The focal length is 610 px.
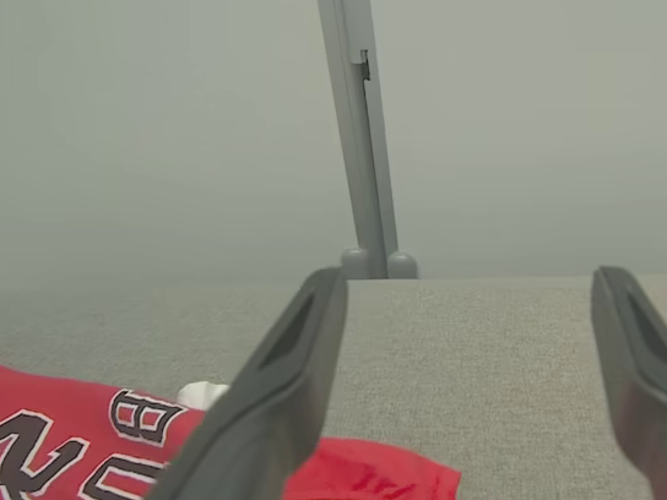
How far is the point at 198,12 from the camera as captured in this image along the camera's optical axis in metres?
0.741

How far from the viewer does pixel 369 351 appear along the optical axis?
15.81 inches

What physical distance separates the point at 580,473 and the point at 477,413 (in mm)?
66

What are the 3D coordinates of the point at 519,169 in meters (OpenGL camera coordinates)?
(0.224, 0.099, -0.711)

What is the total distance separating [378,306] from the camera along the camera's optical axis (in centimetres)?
45.9

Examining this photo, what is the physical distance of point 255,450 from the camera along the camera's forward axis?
7.6 cm

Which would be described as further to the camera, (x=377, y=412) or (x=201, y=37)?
(x=201, y=37)

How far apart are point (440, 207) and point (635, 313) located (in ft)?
2.260

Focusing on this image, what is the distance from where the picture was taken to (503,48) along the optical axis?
65.2 cm

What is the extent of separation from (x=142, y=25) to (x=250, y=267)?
13.30 inches

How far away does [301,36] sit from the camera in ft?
2.367

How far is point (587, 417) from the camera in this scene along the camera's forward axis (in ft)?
1.019

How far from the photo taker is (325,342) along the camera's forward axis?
0.308 feet

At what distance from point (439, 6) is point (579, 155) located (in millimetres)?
237

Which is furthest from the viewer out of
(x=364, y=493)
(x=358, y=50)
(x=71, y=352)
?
(x=358, y=50)

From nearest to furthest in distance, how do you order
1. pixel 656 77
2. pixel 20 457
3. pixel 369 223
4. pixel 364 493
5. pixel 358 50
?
1. pixel 364 493
2. pixel 20 457
3. pixel 656 77
4. pixel 358 50
5. pixel 369 223

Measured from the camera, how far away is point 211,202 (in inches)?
33.80

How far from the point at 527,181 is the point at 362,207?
22.2 cm

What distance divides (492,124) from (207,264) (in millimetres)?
451

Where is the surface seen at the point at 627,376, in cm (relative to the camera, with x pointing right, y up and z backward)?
(4.0, -1.8, -7.8)

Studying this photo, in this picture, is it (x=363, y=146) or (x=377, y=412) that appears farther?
(x=363, y=146)

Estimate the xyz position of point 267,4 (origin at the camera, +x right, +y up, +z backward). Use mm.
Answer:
(-75, 284, -714)

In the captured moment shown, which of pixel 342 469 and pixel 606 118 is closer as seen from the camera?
pixel 342 469
